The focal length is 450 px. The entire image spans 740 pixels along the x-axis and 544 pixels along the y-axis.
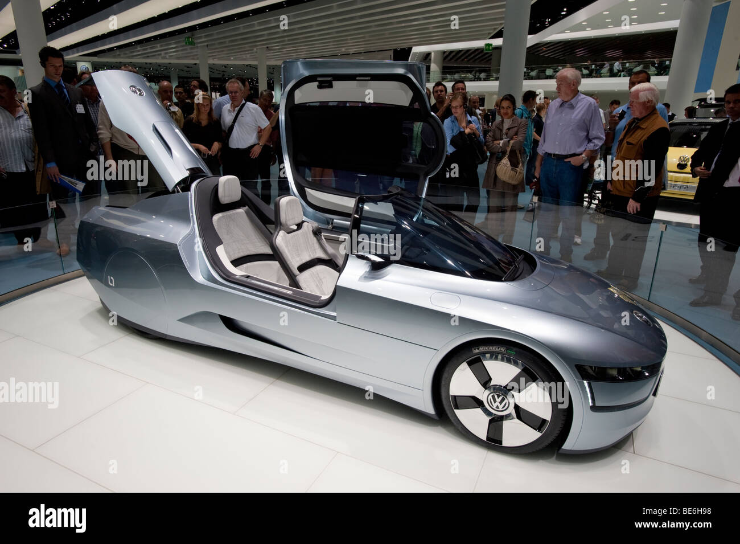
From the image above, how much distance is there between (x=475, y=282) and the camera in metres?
2.03

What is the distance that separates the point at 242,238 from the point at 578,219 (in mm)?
2816

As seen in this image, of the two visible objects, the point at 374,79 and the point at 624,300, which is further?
the point at 374,79

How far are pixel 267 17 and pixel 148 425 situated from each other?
1838cm

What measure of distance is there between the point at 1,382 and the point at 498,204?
4241mm

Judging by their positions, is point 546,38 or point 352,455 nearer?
point 352,455

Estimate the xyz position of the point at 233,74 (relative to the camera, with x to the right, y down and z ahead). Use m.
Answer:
(-12.08, -17.50, 39.72)

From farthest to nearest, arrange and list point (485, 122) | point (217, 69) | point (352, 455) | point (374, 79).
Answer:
point (217, 69) > point (485, 122) > point (374, 79) > point (352, 455)

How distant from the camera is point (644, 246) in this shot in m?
3.48

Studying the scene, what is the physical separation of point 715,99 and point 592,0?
276 inches

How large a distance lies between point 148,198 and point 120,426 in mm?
1511

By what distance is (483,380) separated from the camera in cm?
194

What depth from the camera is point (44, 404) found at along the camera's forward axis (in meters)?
2.32

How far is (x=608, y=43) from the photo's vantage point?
22.3m

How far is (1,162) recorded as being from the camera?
4066mm

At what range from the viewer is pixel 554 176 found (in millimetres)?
4297

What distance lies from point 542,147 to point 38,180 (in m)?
4.80

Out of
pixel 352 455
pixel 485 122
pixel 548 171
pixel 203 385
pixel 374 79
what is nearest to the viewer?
pixel 352 455

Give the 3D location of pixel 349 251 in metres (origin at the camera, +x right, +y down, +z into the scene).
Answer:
(-0.10, -0.10, 2.24)

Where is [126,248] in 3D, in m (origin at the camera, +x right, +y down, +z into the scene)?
(-1.48, -0.15, 2.73)

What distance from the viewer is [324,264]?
2.88 meters

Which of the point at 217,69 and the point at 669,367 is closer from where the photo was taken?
the point at 669,367

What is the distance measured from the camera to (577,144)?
160 inches
